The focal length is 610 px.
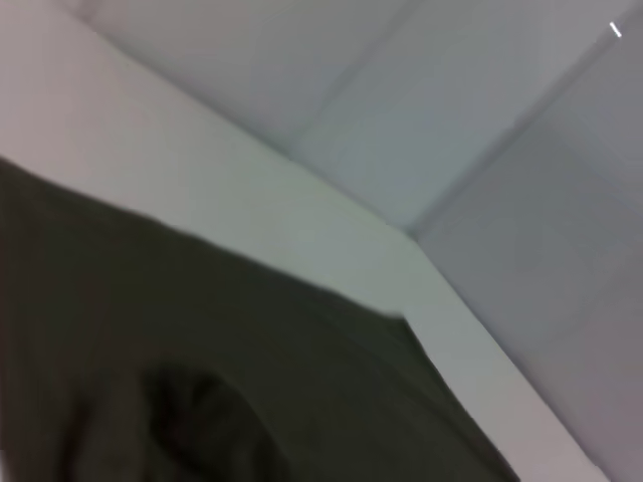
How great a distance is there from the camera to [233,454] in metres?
0.34

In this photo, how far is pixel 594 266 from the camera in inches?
39.48

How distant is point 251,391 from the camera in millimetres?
407

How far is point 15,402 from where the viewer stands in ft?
0.88

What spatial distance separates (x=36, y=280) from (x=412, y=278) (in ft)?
2.41

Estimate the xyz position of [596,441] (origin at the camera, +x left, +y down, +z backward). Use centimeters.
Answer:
(-41.5, 29.0, -91.2)

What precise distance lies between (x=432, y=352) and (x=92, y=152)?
1.515 ft

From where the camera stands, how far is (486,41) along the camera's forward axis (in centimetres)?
103.7

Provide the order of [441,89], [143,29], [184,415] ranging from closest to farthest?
[184,415]
[143,29]
[441,89]

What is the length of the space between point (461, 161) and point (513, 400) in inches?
19.72

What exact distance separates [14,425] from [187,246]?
0.862 ft

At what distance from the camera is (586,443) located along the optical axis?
36.17 inches

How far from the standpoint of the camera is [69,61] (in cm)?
66.3

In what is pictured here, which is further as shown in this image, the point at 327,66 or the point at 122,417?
the point at 327,66

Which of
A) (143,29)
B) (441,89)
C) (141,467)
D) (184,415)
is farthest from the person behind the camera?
(441,89)

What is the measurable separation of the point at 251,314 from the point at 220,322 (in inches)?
1.93

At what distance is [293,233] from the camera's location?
744 millimetres

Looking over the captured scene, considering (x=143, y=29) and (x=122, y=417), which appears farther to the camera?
(x=143, y=29)

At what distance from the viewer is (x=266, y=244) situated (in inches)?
25.52

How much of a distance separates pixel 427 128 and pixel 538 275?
1.061 feet

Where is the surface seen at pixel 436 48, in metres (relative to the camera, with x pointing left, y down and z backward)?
(-0.200, -0.323, -1.011)

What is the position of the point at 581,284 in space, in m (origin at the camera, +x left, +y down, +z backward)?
(-0.434, 0.064, -1.007)
